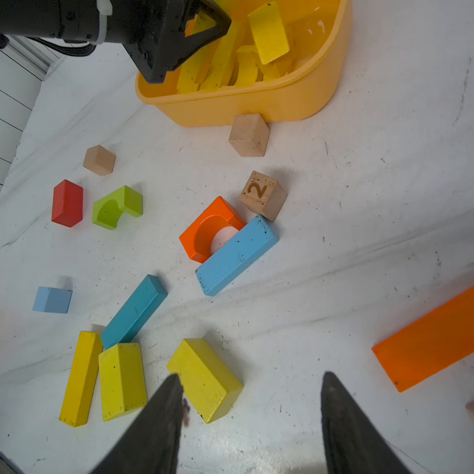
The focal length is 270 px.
When passing the short yellow rectangular block at <205, 379> over to the flat orange bar at <456, 333>, does the object travel rightward in the photo?
yes
When rendering a z-buffer whose values increase with distance from the camera, which has the smaller value, the flat orange bar at <456, 333> or the teal bar at <132, 312>?
the flat orange bar
To drag the orange arch block at <210, 230> away from the green arch, should I pull it leftward in the picture?
no
Which of the green arch or the flat orange bar at <456, 333> could a straight wire from the camera reach only using the longer length?
the green arch
If your gaze crosses the photo side to side and lands on the flat orange bar at <456, 333> earlier than the short yellow rectangular block at <205, 379>, which edge is it heading toward, right or left?
left
If the green arch were pushed directly away from the centre of the photo, which way would it move in the image, right or left?
left
